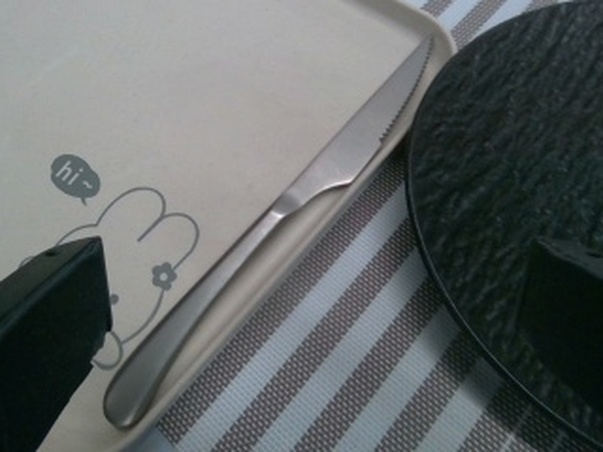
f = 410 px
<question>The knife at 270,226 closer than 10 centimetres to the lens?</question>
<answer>nope</answer>
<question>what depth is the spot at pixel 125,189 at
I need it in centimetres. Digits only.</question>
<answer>19.4</answer>
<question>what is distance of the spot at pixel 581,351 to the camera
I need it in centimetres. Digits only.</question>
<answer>7.7</answer>
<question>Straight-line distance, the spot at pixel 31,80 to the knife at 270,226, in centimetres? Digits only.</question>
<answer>16.5</answer>
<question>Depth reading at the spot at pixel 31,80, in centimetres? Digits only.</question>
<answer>21.9</answer>
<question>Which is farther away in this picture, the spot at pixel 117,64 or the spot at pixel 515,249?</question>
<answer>spot at pixel 117,64</answer>
